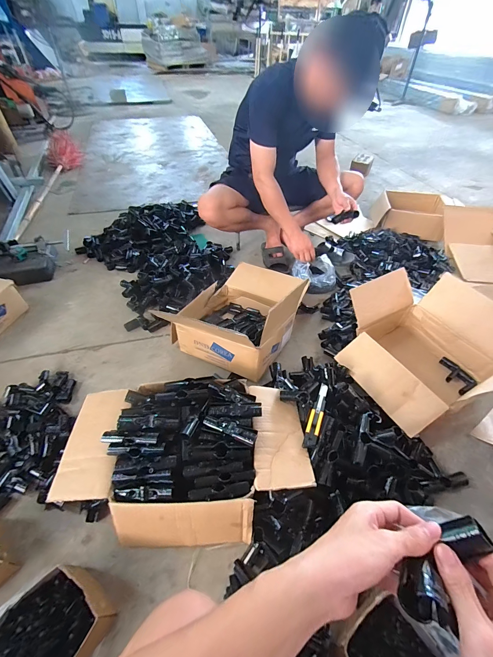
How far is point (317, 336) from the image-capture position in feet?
3.773

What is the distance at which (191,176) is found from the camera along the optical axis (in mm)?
2341

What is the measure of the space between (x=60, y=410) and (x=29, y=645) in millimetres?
489

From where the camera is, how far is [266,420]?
0.733 meters

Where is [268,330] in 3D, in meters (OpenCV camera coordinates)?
(0.064, 0.004, 0.842)

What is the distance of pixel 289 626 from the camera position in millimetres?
243

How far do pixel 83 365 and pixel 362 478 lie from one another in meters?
0.921

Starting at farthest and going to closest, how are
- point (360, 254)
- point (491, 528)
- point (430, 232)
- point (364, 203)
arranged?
1. point (364, 203)
2. point (430, 232)
3. point (360, 254)
4. point (491, 528)

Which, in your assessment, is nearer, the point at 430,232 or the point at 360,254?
the point at 360,254

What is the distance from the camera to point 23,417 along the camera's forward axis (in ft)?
2.716

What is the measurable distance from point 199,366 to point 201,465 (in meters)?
0.434

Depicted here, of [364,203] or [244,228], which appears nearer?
[244,228]

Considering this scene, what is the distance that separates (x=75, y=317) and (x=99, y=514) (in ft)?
2.480

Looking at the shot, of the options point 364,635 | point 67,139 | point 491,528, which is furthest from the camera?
point 67,139

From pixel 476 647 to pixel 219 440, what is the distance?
50.6 centimetres

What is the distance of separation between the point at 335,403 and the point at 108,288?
1057 millimetres

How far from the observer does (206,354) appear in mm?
961

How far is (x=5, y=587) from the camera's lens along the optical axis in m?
0.613

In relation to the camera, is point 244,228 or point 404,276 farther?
point 244,228

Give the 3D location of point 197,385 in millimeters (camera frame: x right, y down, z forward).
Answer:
(-131, 153, 782)

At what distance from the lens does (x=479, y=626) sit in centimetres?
23.3

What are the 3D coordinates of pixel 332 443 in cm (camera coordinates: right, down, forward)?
(21.2, 28.4, 71.9)

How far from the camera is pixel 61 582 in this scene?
1.905ft
